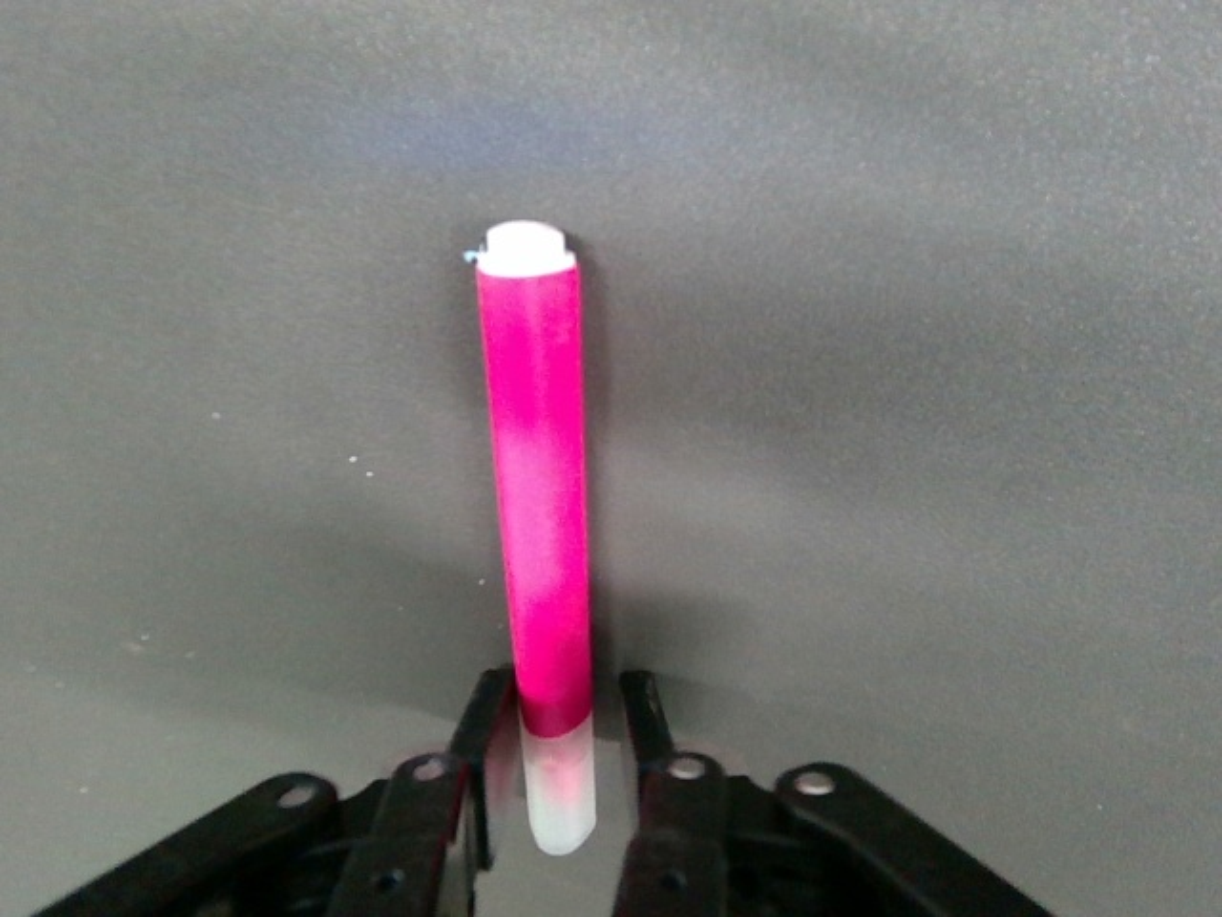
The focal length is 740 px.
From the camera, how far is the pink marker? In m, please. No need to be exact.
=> 0.11 metres
